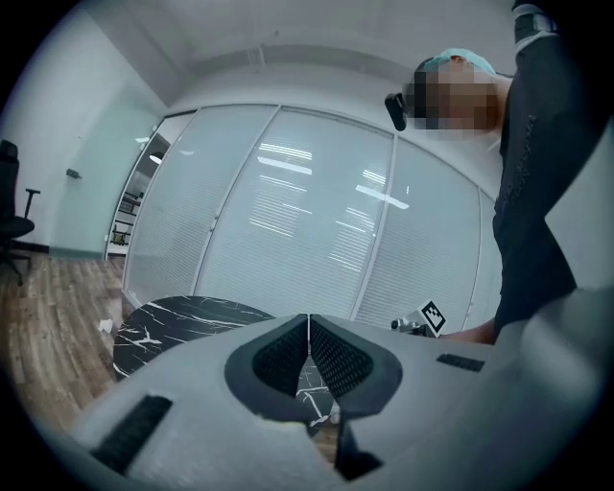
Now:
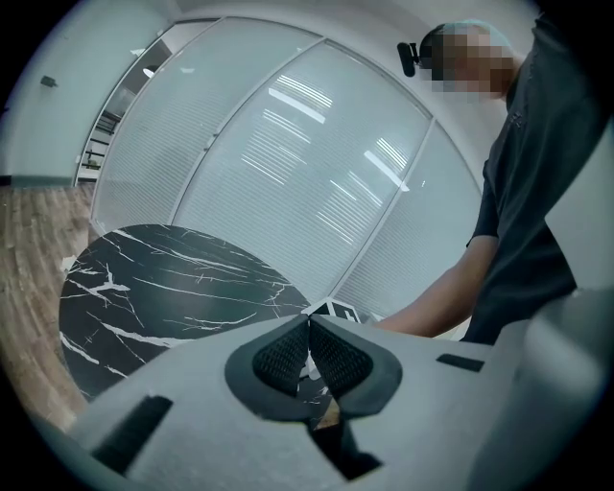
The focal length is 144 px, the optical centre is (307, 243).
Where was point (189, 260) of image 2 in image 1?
[206, 322]
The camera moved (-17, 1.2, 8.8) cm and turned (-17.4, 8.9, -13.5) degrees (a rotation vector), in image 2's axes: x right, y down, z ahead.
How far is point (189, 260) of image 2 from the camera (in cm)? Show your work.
Match in image 1: (206, 322)
Lens distortion: too large to triangulate
Depth ≈ 39.5 cm
